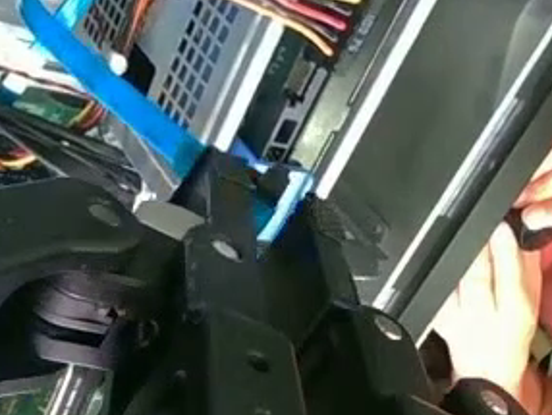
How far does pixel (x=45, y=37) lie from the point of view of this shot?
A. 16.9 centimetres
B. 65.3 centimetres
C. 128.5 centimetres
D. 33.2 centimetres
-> A
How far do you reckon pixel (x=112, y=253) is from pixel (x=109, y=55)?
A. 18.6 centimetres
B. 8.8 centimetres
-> A
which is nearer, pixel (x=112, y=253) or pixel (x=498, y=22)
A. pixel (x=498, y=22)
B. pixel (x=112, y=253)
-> B
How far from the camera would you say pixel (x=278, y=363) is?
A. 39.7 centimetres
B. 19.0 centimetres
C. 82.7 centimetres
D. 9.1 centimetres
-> D
